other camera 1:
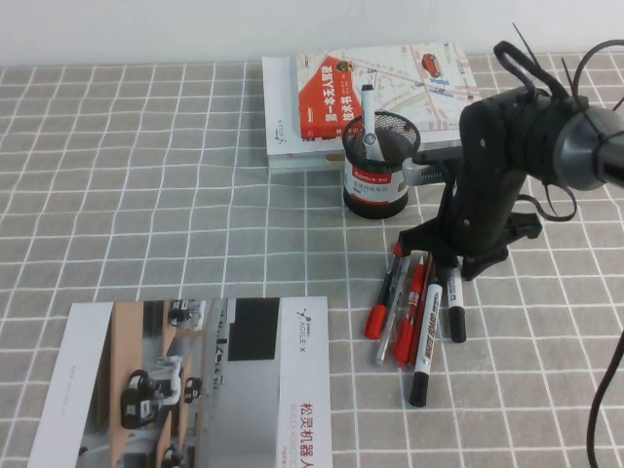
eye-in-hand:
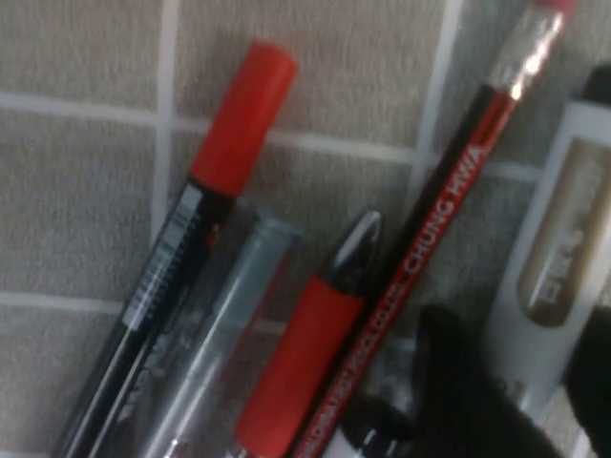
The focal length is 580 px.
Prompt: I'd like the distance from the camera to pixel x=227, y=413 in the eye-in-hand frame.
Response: 122 mm

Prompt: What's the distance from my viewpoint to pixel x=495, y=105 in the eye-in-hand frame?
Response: 99 mm

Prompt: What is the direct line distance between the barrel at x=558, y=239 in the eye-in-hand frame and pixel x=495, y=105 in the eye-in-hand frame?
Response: 25 mm

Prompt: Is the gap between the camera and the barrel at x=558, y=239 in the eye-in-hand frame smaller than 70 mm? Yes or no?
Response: no

